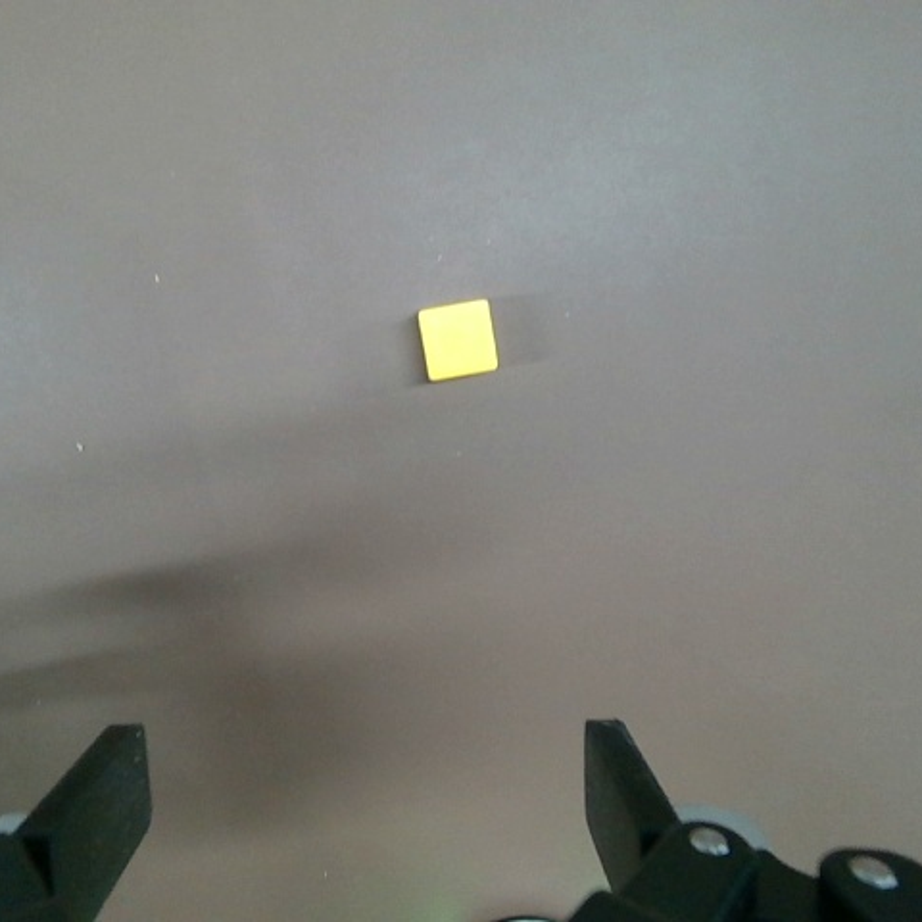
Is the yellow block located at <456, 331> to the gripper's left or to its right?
right
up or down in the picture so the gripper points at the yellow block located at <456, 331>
up
